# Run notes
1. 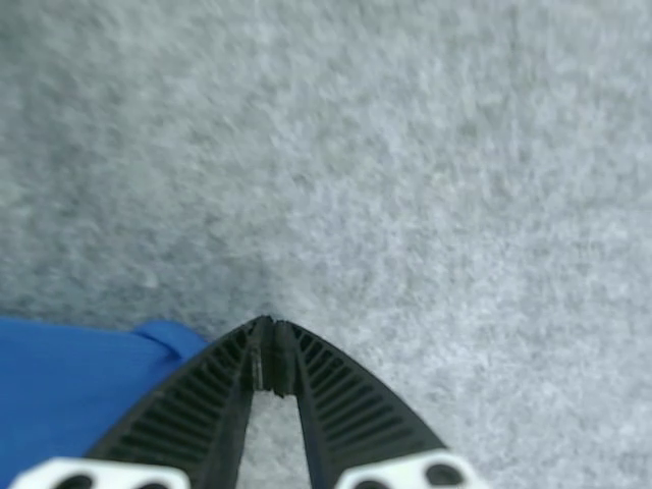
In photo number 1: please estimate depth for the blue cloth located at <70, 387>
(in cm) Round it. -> 12 centimeters
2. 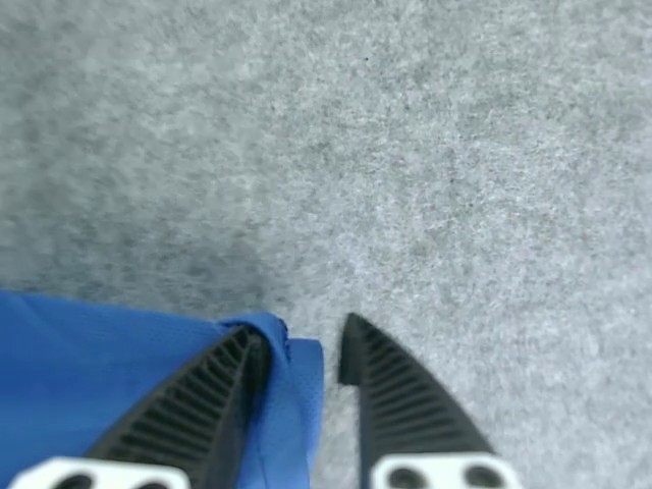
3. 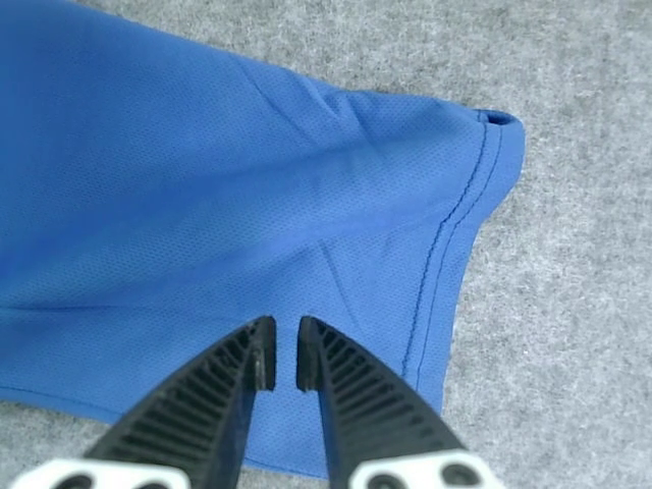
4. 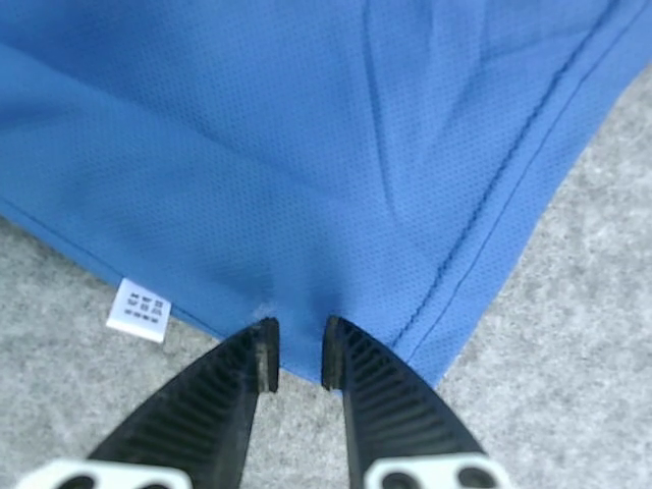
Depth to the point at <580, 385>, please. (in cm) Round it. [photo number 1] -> 13 centimeters
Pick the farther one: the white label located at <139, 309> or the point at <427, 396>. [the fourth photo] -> the white label located at <139, 309>
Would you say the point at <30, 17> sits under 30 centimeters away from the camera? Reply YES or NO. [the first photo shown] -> YES
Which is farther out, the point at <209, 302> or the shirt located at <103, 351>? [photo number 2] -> the point at <209, 302>
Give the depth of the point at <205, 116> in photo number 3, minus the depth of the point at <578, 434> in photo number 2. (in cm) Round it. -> 3 centimeters
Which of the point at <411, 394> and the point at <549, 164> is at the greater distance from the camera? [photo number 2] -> the point at <549, 164>
